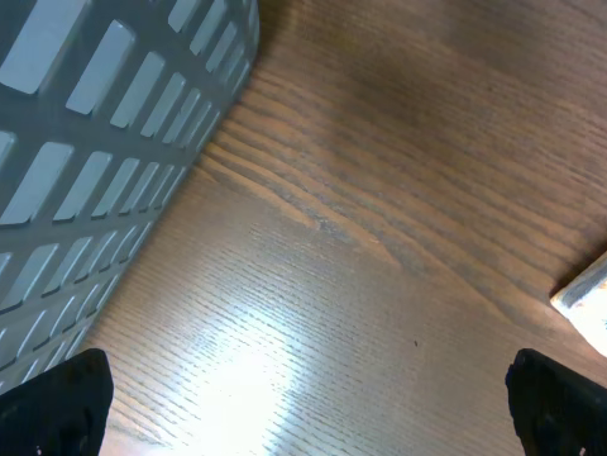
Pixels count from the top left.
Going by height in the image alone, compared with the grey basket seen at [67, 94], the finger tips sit lower.
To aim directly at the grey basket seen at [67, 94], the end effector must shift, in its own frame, up.
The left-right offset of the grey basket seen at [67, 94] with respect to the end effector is 0.06 m left.
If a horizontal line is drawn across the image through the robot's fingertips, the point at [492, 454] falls below it.
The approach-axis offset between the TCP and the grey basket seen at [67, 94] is 0.04 m.
